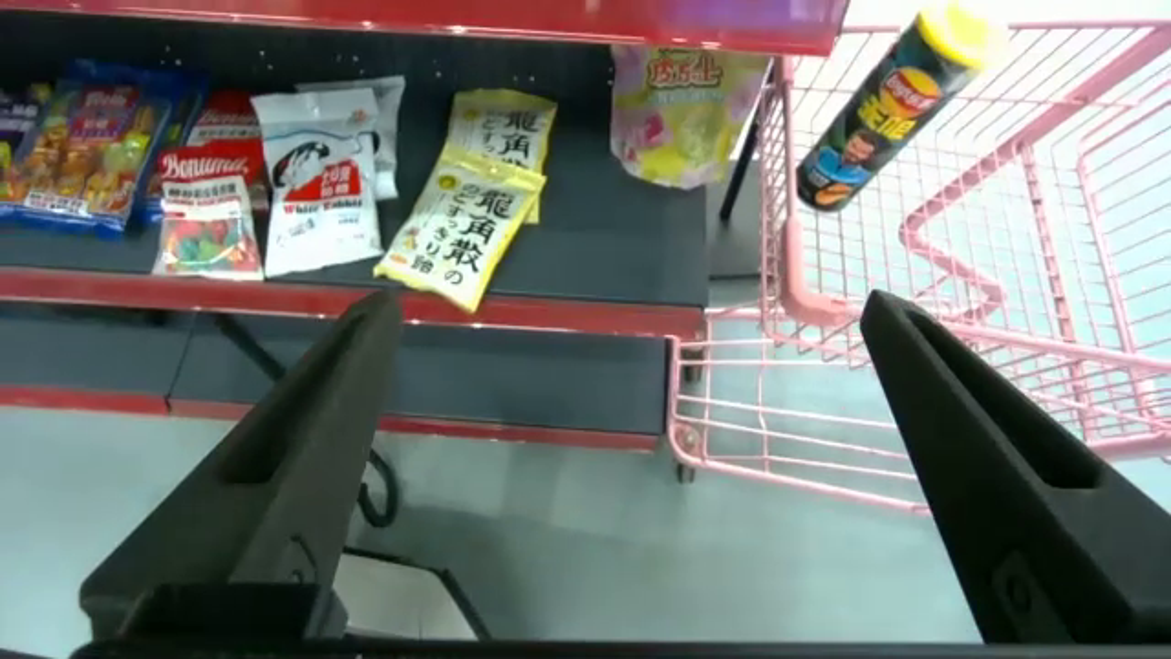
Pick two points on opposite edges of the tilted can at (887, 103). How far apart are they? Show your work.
True size ≈ 6.2 cm
Opposite edges: (865, 80), (916, 133)
Apparent size = √((916 − 865)² + (133 − 80)²) = 74 px
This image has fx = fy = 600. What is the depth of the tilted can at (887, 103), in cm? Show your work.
Distance = focal length × true size / apparent size = 600 × 6.2 / 74 = 50.3 cm
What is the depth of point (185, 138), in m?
0.75
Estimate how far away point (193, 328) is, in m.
1.10
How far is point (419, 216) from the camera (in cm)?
69.3
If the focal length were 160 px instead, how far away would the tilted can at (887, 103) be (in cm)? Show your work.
Distance = focal length × true size / apparent size = 160 × 6.2 / 74 = 13.4 cm
